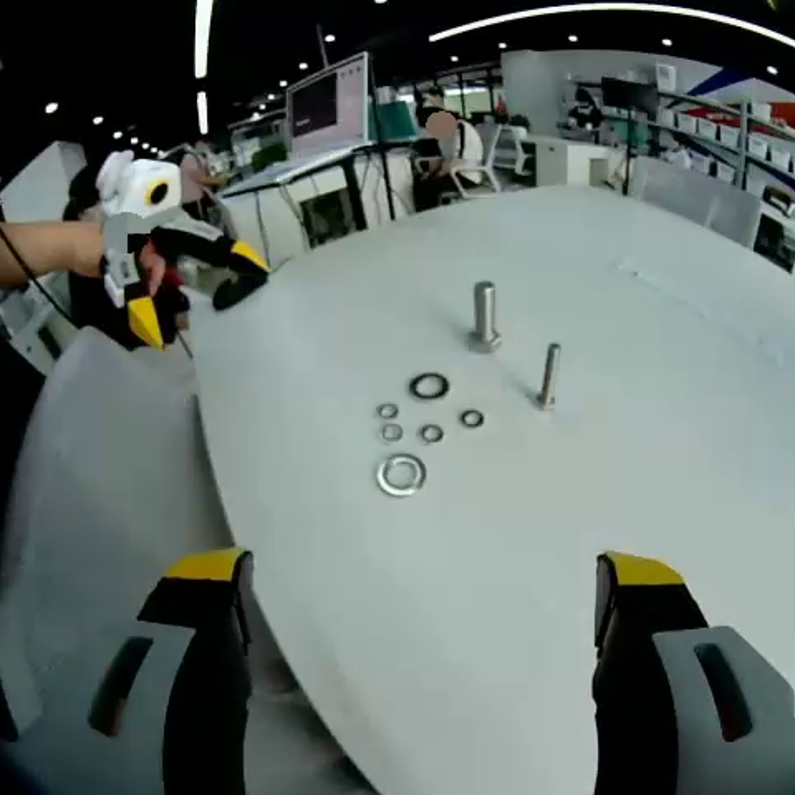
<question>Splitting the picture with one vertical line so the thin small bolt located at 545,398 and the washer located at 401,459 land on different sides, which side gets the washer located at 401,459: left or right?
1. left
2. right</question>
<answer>1. left</answer>
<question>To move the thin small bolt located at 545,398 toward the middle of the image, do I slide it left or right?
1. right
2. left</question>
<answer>2. left</answer>
